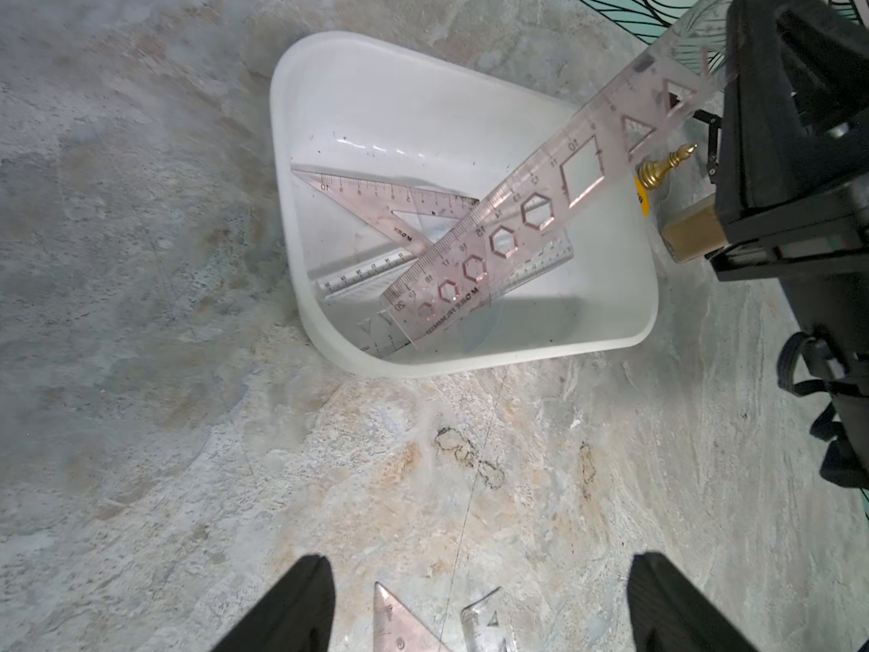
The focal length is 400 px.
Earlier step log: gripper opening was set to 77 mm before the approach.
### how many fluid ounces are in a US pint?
There are 16 US fluid ounces in a US pint.

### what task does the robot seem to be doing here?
Sorting drawing tools into a bin

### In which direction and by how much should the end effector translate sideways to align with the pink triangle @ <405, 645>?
left 41 mm

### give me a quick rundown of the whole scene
A white plastic bin sits on a mottled grey, stone-look surface with clear and pinkish rulers and a set square inside. A black mechanical arm or gripper on the right is at the end of a long pink ruler with cut-out shapes that reaches over the bin. Two more transparent drawing tools lie at the bottom edge between dark gripper fingers, and a small brass-coloured piece is on the right.

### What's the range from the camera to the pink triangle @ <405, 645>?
215 mm

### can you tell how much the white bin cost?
No, the photo gives no way to tell what the bin cost.

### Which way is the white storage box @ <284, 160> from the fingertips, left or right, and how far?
left 81 mm

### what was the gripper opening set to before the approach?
It was set to 77 mm.

